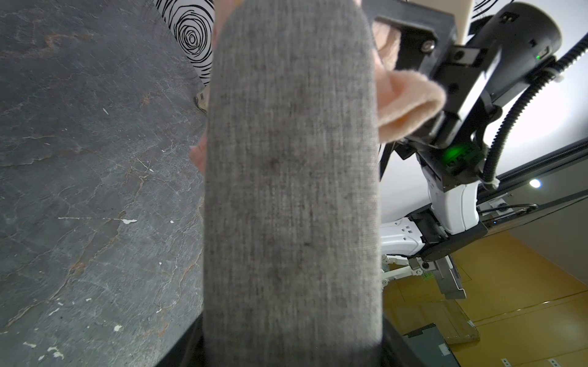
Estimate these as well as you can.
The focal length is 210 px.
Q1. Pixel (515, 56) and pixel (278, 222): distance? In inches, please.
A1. The direct distance between pixel (515, 56) and pixel (278, 222) works out to 9.5 inches.

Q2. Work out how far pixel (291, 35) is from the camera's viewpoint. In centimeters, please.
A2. Looking through the camera, pixel (291, 35) is about 6.1 centimeters away.

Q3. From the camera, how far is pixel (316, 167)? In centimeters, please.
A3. The distance between the lens and pixel (316, 167) is 6.2 centimeters.

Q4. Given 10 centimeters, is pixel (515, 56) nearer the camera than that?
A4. No

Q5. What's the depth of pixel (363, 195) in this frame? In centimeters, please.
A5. Pixel (363, 195) appears at a camera distance of 6.5 centimeters.

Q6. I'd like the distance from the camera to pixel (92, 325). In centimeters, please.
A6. The z-distance from the camera to pixel (92, 325) is 17.8 centimeters.

